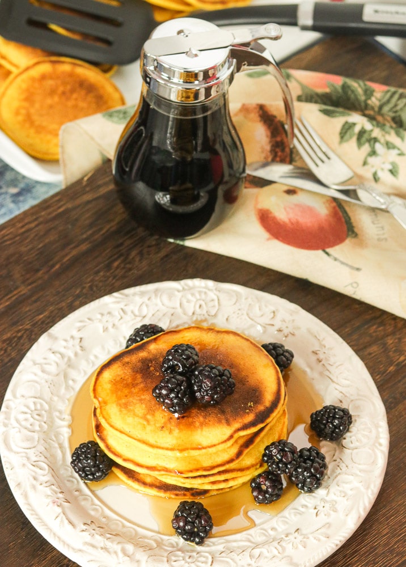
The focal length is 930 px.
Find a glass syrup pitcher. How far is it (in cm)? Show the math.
Position in the image: (189, 126)
Edges: (159, 233), (216, 26)
Span in pixels = sqrt((216 - 159)^2 + (233 - 26)^2) = 215 px
True span: about 14.4 cm
Depth = focal length * true span / span in pixels = 930 * 14.4 / 215 = 62.3 cm
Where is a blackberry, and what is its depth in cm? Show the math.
Position in the image: (308, 469)
Edges: (303, 491), (314, 447)
Span in pixels = sqrt((314 - 303)^2 + (491 - 447)^2) = 45 px
True span: about 2.7 cm
Depth = focal length * true span / span in pixels = 930 * 2.7 / 45 = 55.8 cm
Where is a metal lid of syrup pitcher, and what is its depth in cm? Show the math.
Position in the image: (207, 60)
Edges: (141, 56), (278, 67)
Span in pixels = sqrt((278 - 141)^2 + (67 - 56)^2) = 137 px
True span: about 8.6 cm
Depth = focal length * true span / span in pixels = 930 * 8.6 / 137 = 58.4 cm
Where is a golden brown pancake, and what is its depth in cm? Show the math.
Position in the image: (197, 430)
Edges: (93, 428), (286, 402)
Span in pixels = sqrt((286 - 93)^2 + (428 - 402)^2) = 195 px
True span: about 11.4 cm
Depth = focal length * true span / span in pixels = 930 * 11.4 / 195 = 54.4 cm
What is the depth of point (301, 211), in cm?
71.1
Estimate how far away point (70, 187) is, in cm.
73.8
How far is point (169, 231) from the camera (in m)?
0.680
